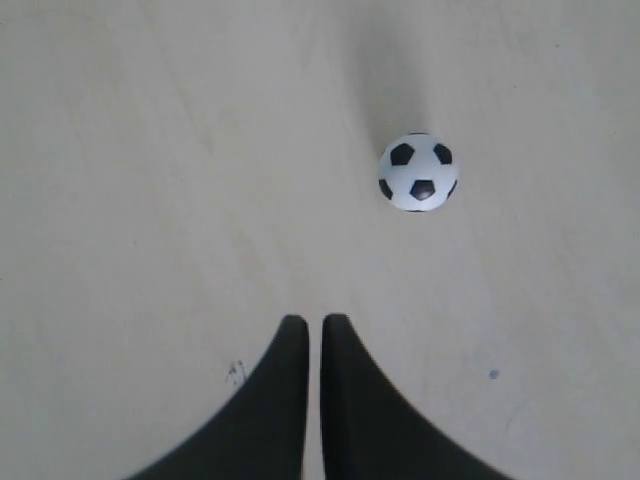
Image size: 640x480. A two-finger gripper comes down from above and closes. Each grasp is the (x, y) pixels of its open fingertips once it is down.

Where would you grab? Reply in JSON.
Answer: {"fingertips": [[389, 118], [430, 232]]}

